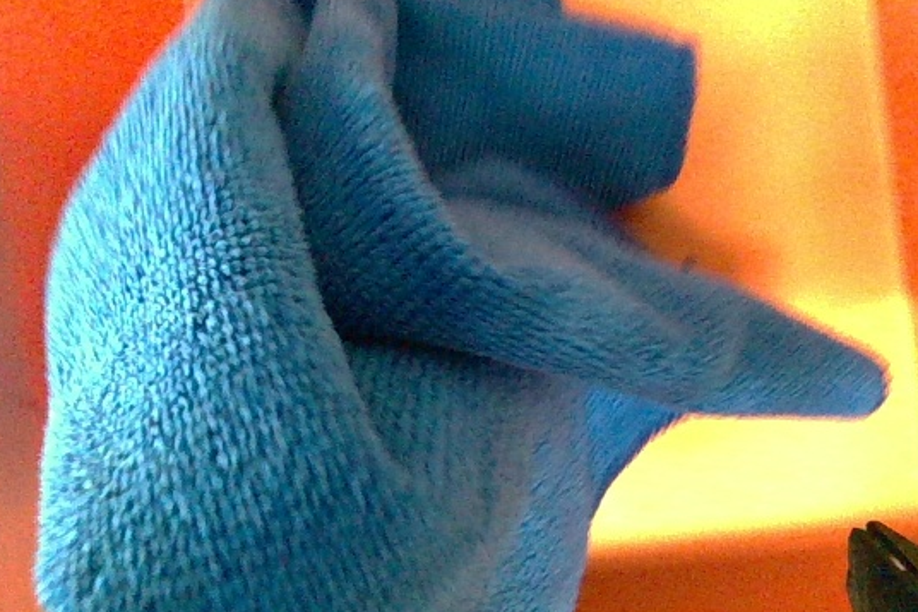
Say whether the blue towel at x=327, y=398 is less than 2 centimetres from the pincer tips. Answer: no
